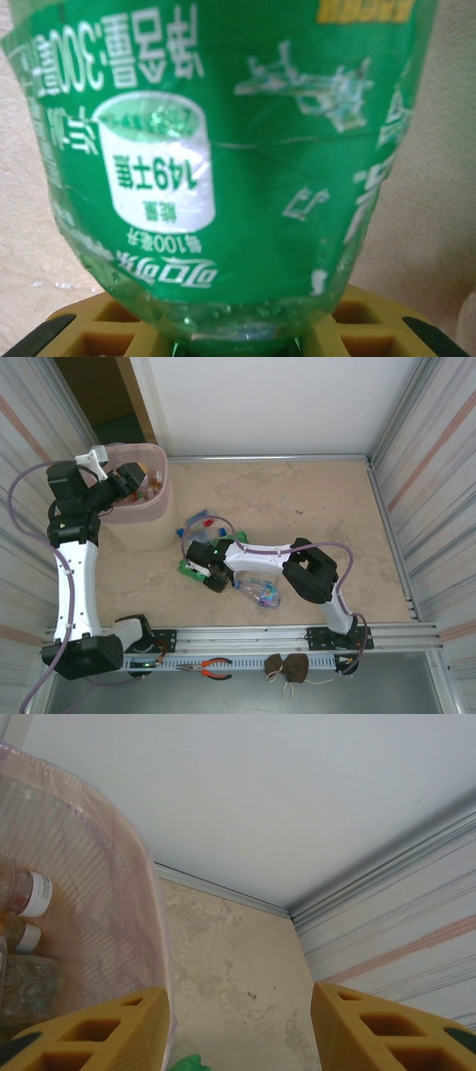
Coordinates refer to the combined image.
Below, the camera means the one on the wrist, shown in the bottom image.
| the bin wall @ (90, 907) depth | 254 millimeters. |
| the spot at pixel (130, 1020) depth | 69 millimeters. |
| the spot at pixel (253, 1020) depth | 648 millimeters. |
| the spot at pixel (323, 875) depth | 1019 millimeters. |
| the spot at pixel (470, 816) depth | 790 millimeters. |
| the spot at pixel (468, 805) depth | 804 millimeters. |
